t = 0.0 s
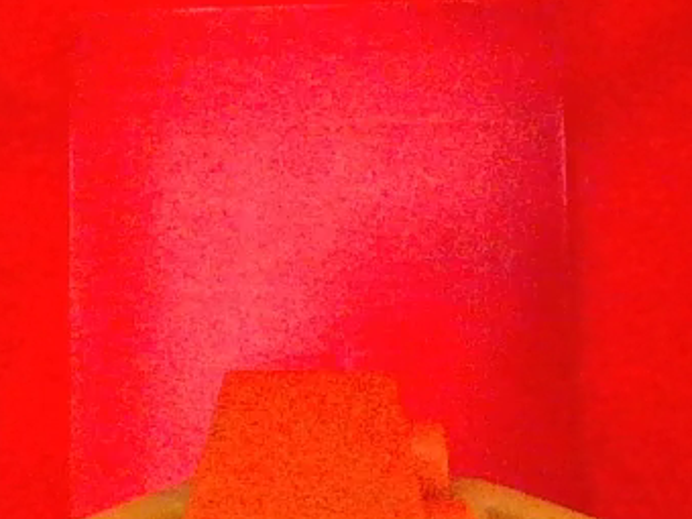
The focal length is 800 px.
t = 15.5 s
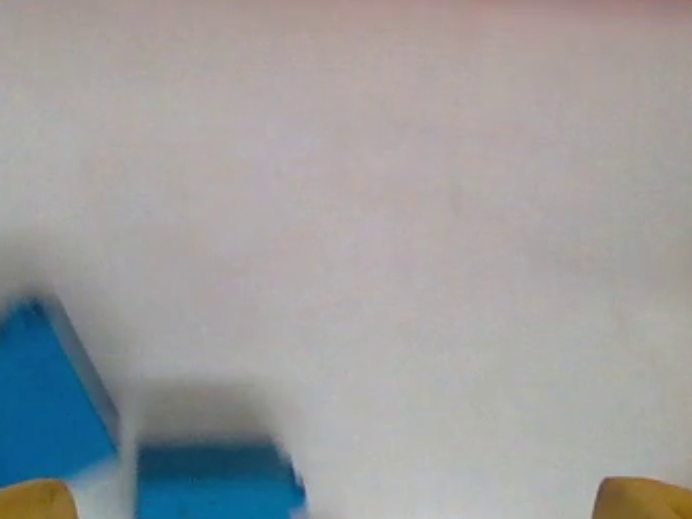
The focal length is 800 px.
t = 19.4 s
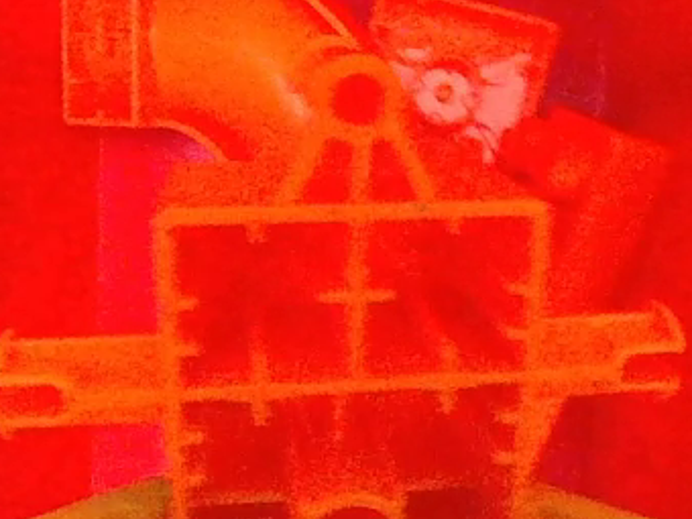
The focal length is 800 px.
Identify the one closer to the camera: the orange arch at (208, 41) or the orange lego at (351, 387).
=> The orange lego.
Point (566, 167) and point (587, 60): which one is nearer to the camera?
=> Point (566, 167).
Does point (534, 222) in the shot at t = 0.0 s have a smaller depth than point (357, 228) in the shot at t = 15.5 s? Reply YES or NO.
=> YES.
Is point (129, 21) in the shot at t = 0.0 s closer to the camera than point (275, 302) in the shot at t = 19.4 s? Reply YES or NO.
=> NO.
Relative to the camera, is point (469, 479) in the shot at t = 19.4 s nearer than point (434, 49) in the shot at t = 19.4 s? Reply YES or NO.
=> YES.
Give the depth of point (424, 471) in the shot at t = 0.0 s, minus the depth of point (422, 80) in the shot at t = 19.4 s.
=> -50 mm.
